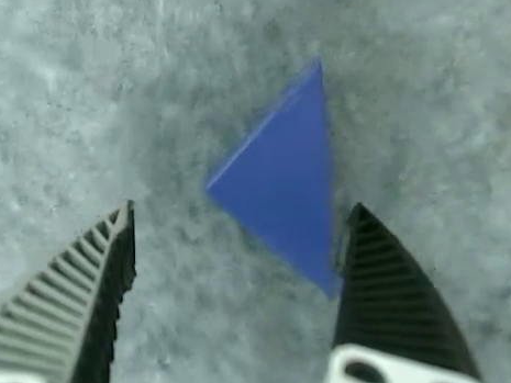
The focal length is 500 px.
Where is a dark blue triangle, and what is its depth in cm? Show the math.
Position in the image: (274, 184)
Endpoints: (207, 185), (331, 177)
Apparent size = sqrt((331 - 207)^2 + (185 - 177)^2) = 124 px
Real size: about 3.3 cm
Distance = focal length * real size / apparent size = 500 * 3.3 / 124 = 13.3 cm
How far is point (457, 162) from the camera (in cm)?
14.2
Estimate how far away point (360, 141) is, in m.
0.142
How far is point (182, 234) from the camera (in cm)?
14.4
